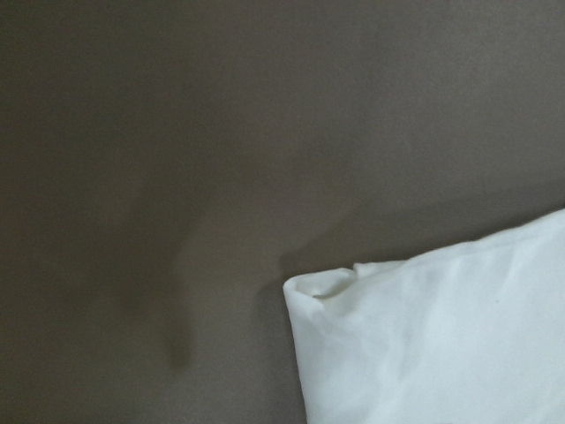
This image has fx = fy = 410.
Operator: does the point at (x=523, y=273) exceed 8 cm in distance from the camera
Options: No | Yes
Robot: Yes
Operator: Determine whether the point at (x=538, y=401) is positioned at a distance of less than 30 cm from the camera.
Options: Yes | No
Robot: Yes
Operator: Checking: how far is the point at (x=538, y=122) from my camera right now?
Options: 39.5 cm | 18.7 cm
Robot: 18.7 cm
